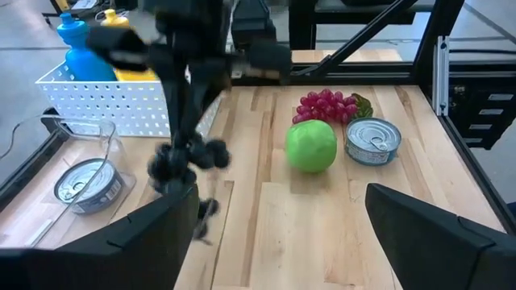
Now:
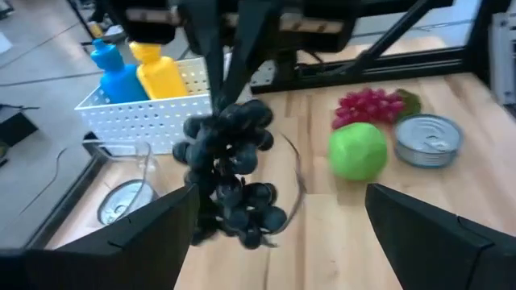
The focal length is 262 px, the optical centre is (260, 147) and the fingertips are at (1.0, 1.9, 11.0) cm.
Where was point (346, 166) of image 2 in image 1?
[300, 159]
